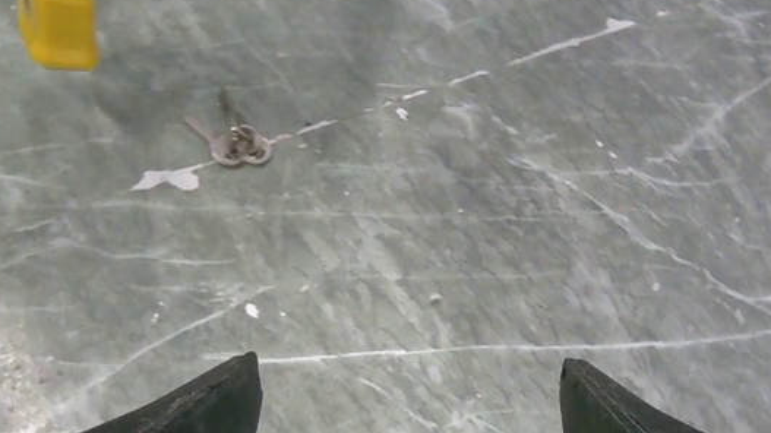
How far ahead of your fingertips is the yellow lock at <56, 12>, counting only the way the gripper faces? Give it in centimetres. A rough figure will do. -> 18 cm
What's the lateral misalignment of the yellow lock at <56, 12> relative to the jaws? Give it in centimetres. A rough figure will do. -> 15 cm left
